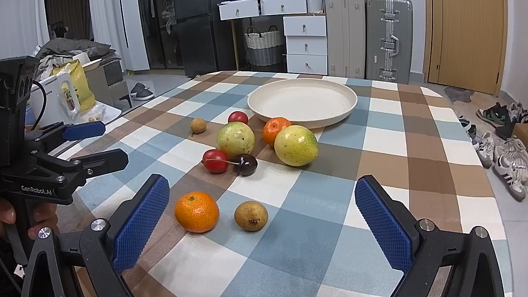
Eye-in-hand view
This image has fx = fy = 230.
Operator: If a robot sorting these two by position mixed up its rule and ordered them left-to-right instead of right-to-left, which comes first, the tangerine @ (197, 209) or the green-yellow fruit @ (295, 144)?
Robot: The tangerine
Operator: If I put my fingers on the left side of the tangerine @ (197, 209), from the camera's view, are they between the tangerine @ (197, 209) and the green-yellow fruit @ (295, 144)?
Robot: No
Operator: Does a band rising from the image's bottom edge touch the green-yellow fruit @ (295, 144) before it touches the tangerine @ (197, 209)?
Robot: No
